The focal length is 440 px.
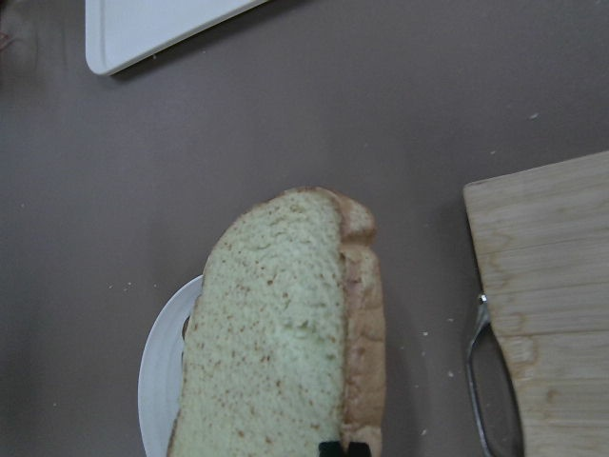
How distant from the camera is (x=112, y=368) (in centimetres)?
42.0

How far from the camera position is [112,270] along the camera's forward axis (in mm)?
430

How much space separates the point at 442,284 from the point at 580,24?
16.4 centimetres

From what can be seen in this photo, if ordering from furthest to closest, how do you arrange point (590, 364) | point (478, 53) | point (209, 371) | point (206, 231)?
point (206, 231)
point (478, 53)
point (590, 364)
point (209, 371)

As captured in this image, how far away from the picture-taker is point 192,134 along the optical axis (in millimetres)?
387

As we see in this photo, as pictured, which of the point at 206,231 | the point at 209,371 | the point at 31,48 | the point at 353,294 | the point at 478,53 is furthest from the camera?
the point at 31,48

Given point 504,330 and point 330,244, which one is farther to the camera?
point 504,330

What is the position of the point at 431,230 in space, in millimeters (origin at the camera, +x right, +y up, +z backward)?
(78, -2, -274)

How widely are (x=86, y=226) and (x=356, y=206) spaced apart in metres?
0.374

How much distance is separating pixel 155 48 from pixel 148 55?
0.015 m

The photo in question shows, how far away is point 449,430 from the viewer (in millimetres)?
259

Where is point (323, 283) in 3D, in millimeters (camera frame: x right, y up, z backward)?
(6, -21, -165)

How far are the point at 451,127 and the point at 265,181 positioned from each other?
143mm

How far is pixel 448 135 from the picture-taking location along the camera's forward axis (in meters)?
0.274

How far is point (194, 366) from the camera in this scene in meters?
0.193

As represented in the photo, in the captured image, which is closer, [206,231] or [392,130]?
[392,130]

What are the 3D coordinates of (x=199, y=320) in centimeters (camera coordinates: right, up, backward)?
(-4.8, -4.2, -19.9)

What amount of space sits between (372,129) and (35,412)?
18.60 inches

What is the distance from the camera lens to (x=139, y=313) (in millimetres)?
405

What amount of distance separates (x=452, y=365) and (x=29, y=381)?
46.7 centimetres

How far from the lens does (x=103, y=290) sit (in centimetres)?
43.6

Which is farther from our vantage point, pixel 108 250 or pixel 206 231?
pixel 108 250

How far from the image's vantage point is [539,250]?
22.8 cm
